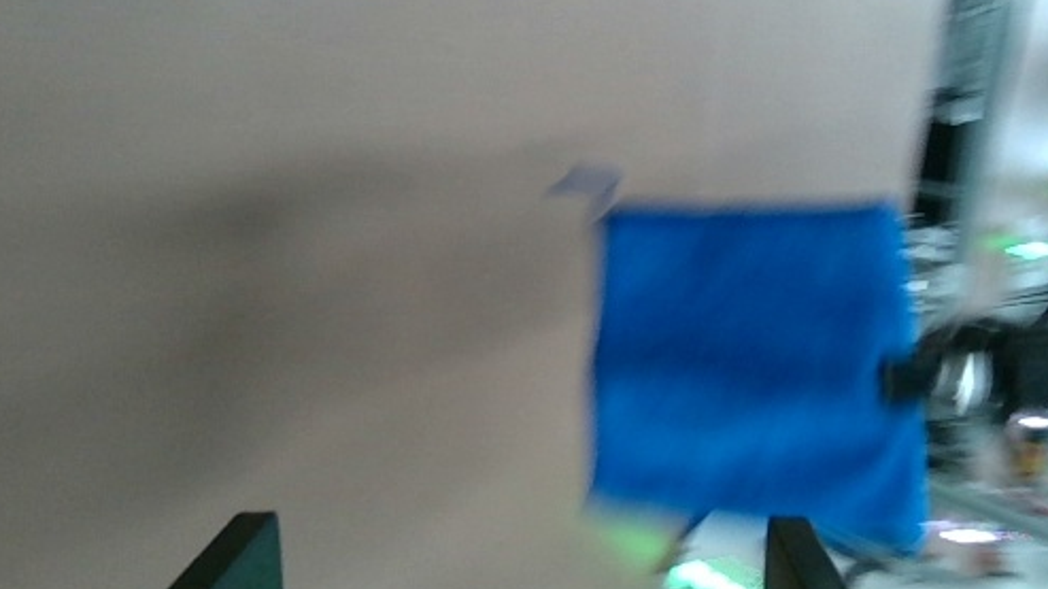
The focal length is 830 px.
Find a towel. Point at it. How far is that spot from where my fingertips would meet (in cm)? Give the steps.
Where the fingertips would meet: pixel (522, 565), depth ≈ 16.4 cm
Towel: pixel (755, 364), depth ≈ 37.2 cm
Forward = object depth - fingertip depth = 37.2 - 16.4 = 20.8 cm
Right of the fingertips ≈ 9.2 cm
Down from the fingertips ≈ -1.2 cm
Total distance = sqrt(forward^2 + right^2 + down^2) = sqrt(20.8^2 + 9.2^2 + (-1.2)^2) = 22.8 cm
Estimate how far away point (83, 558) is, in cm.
42.7
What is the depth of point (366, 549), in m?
0.59
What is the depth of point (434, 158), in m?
0.56
